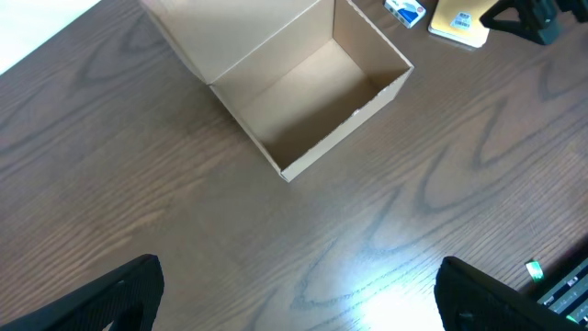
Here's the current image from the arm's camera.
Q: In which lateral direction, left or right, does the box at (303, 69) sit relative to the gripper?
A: right
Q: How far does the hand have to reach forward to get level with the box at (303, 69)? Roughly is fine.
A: 391 millimeters
